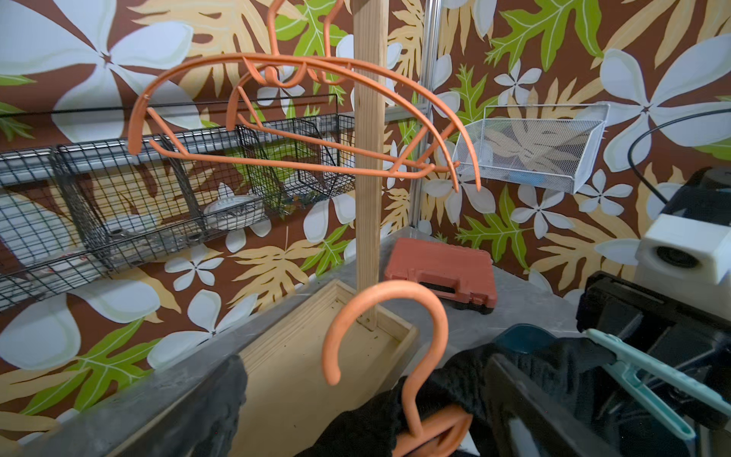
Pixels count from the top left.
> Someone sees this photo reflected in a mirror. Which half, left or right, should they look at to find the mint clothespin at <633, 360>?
left
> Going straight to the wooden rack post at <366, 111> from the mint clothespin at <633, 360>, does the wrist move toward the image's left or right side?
left
